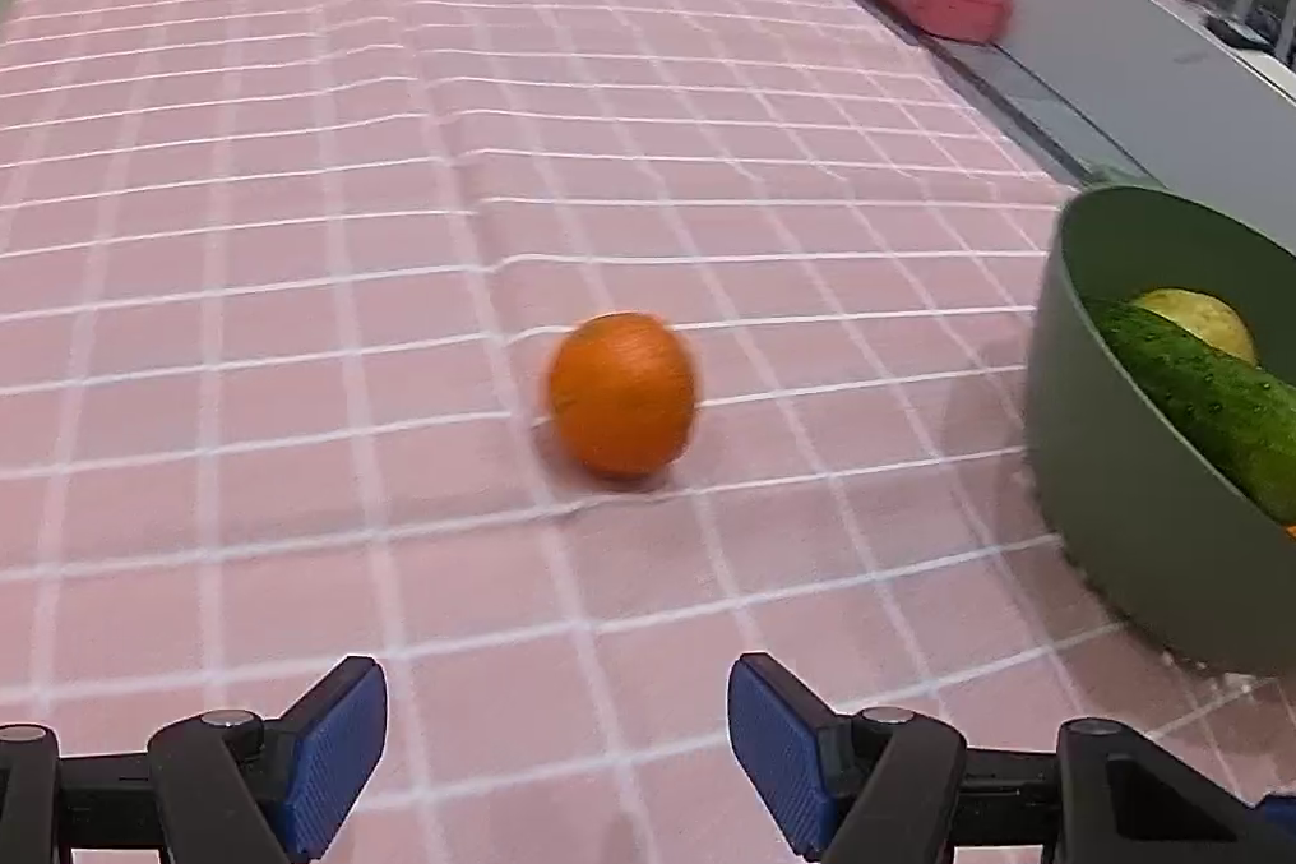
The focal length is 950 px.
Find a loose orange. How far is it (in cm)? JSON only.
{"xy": [623, 396], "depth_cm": 26.2}
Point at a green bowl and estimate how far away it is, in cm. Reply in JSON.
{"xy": [1178, 568], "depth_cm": 22.6}
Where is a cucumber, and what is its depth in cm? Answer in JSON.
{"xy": [1229, 409], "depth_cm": 20.3}
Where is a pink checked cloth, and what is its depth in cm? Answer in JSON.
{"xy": [297, 172], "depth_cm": 38.3}
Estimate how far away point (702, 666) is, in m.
0.24
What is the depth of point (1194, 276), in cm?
32.0
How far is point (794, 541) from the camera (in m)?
0.28
